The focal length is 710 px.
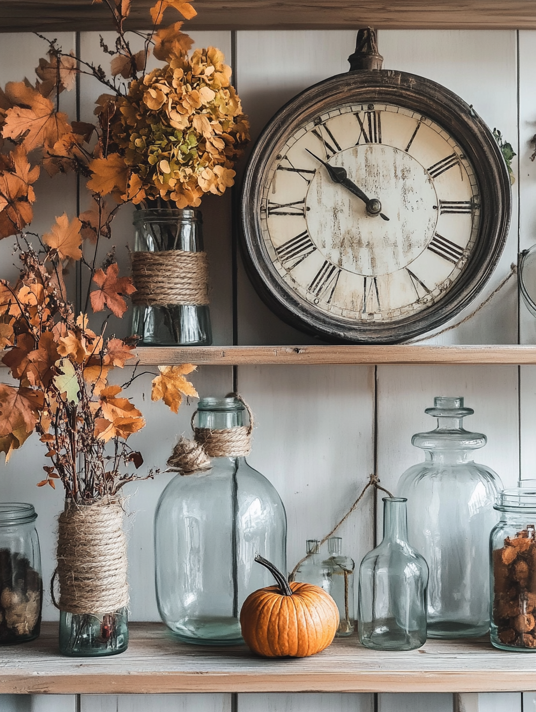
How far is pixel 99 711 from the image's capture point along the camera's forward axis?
1.10 meters

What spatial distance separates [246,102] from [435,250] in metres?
0.36

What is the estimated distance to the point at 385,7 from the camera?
1042mm

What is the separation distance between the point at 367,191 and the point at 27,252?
1.57 feet

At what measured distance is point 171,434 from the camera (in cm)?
109

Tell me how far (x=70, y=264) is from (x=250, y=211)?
0.98 ft

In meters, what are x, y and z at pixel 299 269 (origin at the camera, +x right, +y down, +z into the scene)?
(0.05, -0.12, 1.02)

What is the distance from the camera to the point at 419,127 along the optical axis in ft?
3.36

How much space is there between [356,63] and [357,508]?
2.15 ft

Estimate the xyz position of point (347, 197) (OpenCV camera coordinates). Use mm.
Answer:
(115, -228, 1023)

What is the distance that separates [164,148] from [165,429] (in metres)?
0.42

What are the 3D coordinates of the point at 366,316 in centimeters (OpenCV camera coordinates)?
(14, -6, 101)

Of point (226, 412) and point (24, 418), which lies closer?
point (24, 418)

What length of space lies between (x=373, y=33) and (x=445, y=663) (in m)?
0.85

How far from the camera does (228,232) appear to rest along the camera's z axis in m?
1.08

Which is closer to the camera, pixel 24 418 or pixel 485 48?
pixel 24 418

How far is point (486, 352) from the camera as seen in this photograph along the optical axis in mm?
938

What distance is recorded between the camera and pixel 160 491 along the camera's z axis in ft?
3.60

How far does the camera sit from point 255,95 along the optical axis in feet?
3.54

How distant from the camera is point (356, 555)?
3.59 ft
